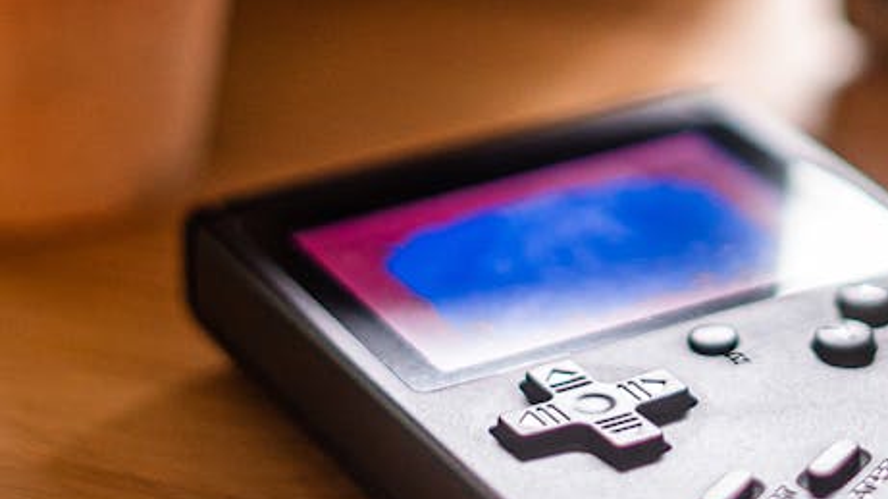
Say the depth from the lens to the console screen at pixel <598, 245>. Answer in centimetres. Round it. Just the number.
53
